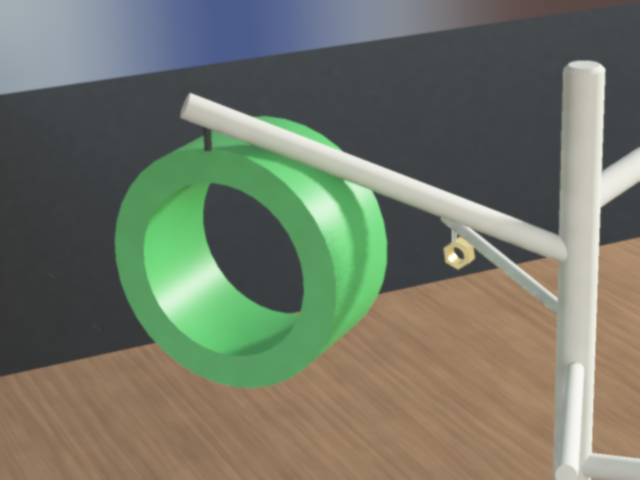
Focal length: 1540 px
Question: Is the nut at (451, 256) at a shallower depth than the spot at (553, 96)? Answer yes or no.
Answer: Yes.

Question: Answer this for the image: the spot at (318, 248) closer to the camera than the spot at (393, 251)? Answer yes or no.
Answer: Yes.

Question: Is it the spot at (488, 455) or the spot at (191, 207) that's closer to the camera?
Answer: spot at (191, 207)

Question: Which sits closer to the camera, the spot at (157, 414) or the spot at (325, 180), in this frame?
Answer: spot at (325, 180)

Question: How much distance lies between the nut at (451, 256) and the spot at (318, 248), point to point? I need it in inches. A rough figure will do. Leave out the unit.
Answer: 6

